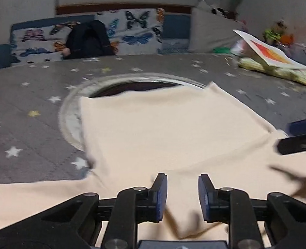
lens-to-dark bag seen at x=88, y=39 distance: 1.44m.
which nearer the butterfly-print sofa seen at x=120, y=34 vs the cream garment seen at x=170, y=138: The cream garment.
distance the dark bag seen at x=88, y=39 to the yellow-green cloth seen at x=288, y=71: 1.29m.
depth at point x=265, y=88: 0.50m.
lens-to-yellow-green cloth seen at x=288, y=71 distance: 0.58m.
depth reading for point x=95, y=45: 1.48m.
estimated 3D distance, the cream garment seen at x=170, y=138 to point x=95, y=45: 1.37m.
